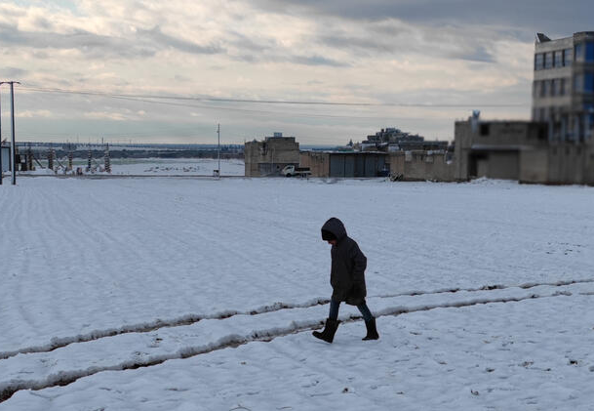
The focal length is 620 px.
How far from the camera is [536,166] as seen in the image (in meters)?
2.09

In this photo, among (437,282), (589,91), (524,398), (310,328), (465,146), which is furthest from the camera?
(437,282)

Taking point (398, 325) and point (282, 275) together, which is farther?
point (282, 275)

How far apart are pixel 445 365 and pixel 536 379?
47.2 inches

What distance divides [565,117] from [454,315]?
32.7 feet

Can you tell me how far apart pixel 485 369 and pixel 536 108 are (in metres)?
6.99

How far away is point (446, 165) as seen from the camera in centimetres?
267

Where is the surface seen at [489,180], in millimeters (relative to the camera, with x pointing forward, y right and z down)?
(2293, 716, -94)

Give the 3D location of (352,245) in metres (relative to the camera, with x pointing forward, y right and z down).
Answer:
(8.99, 0.81, 0.58)

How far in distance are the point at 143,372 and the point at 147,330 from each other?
2.21m

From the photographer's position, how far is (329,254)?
18.6 meters

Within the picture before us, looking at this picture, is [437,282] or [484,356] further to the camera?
[437,282]

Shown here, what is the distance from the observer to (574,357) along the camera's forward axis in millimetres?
8802

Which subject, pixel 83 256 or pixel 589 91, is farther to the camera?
pixel 83 256

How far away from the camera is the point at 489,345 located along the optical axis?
9478 mm

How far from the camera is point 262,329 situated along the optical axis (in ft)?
34.2

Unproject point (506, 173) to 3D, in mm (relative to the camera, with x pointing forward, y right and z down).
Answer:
(2154, 734, -113)

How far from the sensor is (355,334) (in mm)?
10228

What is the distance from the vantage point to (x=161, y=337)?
9.90 meters

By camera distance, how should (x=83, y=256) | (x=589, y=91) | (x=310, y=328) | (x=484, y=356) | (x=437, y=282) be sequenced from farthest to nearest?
(x=83, y=256)
(x=437, y=282)
(x=310, y=328)
(x=484, y=356)
(x=589, y=91)

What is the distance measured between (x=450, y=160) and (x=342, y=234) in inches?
245

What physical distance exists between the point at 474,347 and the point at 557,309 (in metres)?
3.33

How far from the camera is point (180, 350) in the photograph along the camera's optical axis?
9247mm
